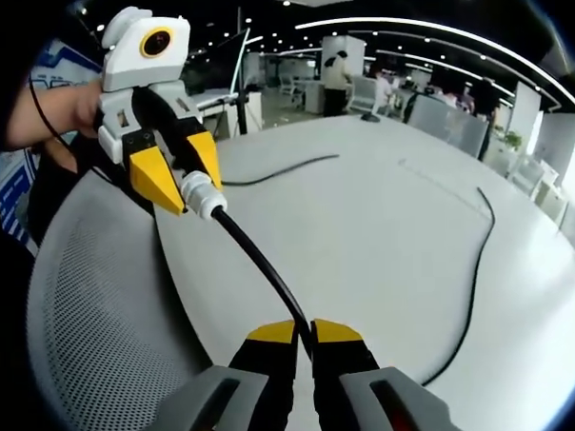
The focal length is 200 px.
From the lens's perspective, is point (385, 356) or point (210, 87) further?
point (210, 87)

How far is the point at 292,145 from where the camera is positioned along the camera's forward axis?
1.838ft

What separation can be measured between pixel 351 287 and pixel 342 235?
87 millimetres

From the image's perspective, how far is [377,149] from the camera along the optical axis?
1.818 feet

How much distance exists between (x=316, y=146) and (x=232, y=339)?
522 mm

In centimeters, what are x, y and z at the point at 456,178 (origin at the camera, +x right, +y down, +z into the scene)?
(51.7, -12.2, 45.2)

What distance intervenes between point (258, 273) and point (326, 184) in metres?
0.233

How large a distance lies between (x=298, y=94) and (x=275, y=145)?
14.586 ft

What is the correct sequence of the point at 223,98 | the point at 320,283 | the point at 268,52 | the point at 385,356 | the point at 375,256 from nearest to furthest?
the point at 385,356, the point at 320,283, the point at 375,256, the point at 223,98, the point at 268,52

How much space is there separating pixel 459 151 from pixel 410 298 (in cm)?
94.3

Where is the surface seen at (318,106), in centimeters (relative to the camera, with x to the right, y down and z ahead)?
(61.7, -229.1, 372.8)

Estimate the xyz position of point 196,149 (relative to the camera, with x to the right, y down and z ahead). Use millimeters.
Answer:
(-63, -46, 125)

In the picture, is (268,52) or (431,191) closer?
(431,191)

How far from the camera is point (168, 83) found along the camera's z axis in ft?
0.434

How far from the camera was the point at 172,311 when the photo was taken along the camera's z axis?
0.659 ft

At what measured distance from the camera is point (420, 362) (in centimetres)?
13.5

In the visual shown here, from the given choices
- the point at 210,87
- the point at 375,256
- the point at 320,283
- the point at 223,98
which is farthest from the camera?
the point at 210,87

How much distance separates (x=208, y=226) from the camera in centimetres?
30.4

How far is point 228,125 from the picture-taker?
180.8 centimetres

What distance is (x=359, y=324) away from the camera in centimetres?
18.2

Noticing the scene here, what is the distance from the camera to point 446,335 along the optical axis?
0.150m

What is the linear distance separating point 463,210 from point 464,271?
7.73 inches

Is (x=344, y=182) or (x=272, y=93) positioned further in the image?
(x=272, y=93)
